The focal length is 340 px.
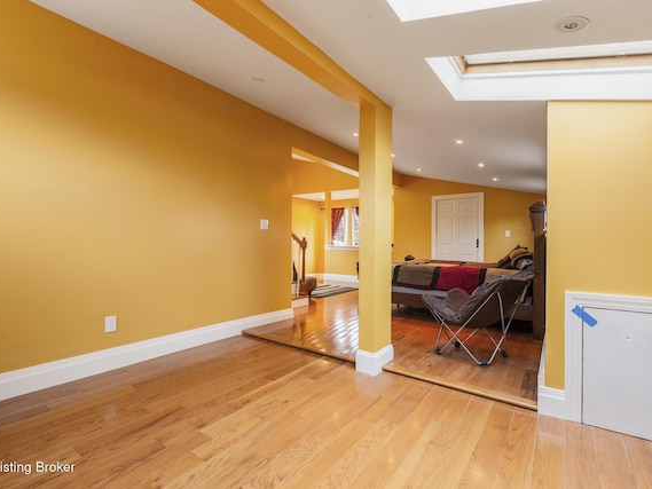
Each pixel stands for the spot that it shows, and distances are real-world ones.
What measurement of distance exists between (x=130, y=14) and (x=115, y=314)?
232 centimetres

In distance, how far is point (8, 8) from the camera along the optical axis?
2193 mm

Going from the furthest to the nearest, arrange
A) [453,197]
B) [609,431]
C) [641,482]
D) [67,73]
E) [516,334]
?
1. [453,197]
2. [516,334]
3. [67,73]
4. [609,431]
5. [641,482]

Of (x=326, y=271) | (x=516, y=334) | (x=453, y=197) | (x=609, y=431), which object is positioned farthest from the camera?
(x=326, y=271)

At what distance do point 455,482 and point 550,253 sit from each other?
4.89 feet

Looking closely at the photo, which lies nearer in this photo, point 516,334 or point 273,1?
point 273,1

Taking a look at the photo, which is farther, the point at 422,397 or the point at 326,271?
the point at 326,271

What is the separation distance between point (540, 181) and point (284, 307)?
4.57 meters

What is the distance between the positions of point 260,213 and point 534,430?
11.0ft

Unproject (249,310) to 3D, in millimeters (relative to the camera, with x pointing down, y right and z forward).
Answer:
(807, -937, 4043)

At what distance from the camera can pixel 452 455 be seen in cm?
177

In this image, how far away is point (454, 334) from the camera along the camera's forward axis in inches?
129

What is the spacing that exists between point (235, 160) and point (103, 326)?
2164mm

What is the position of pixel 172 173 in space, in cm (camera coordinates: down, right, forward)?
(-69, -150, 322)

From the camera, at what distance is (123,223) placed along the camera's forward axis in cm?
284

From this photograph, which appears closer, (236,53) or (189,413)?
(189,413)

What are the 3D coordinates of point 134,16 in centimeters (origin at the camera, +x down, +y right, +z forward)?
(-165, -139, 237)

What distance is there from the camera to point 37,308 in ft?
7.70

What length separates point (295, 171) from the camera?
28.6 feet

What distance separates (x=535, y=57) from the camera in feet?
7.65

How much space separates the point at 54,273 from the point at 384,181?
2697 millimetres

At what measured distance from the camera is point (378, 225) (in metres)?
2.85

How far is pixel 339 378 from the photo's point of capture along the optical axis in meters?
2.69
